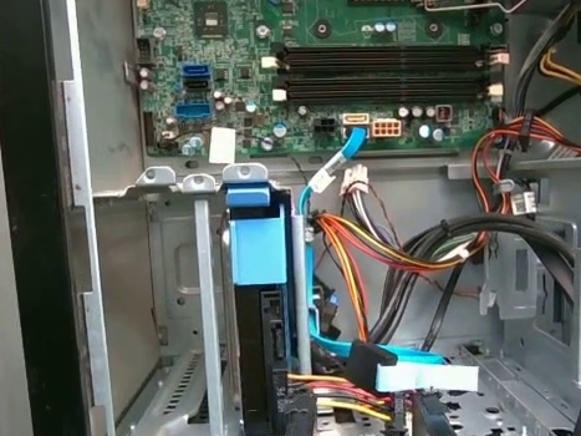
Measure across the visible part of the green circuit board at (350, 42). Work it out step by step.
Physical span ~ 24.0 cm
Opposite edges: (137, 42), (501, 42)
Span in pixels = 501 - 137 = 364 px
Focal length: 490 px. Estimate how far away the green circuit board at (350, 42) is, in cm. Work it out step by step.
Depth = focal length * physical span / span in pixels = 490 * 24.0 / 364 = 32.3 cm
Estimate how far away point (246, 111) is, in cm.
32.4
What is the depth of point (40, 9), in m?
0.164
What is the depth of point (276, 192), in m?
0.200
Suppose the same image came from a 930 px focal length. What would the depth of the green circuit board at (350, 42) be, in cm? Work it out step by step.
Depth = focal length * physical span / span in pixels = 930 * 24.0 / 364 = 61.3 cm
